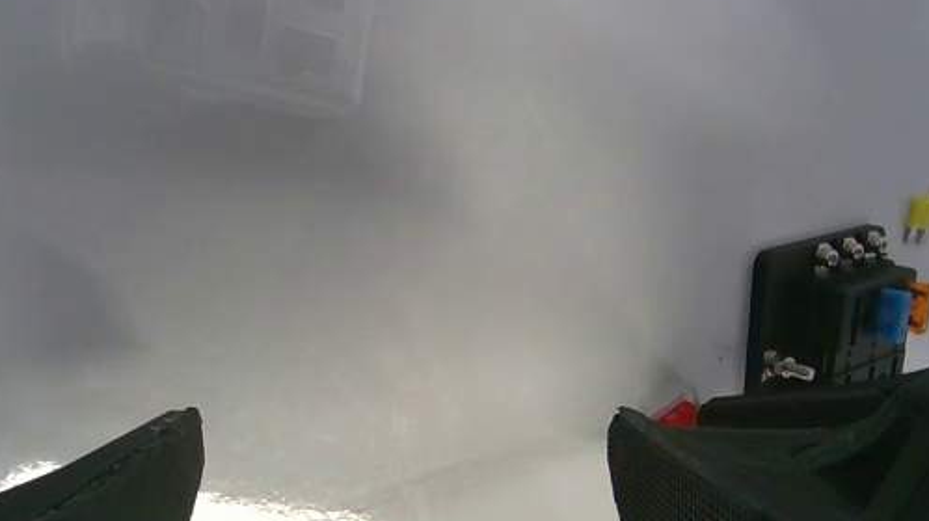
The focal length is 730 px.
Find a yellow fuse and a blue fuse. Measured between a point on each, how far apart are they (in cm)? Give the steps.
Yellow fuse: pixel (928, 211), depth ≈ 29.9 cm
Blue fuse: pixel (894, 307), depth ≈ 26.3 cm
Difference in the image plane ≈ 5.7 cm
Depth difference = 29.9 - 26.3 = 3.6 cm
Straight-line distance = sqrt(difference in the image plane^2 + depth difference^2) = sqrt(5.7^2 + 3.6^2) = 6.7 cm
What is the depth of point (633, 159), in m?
0.223
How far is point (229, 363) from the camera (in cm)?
18.0
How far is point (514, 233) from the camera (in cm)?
20.9
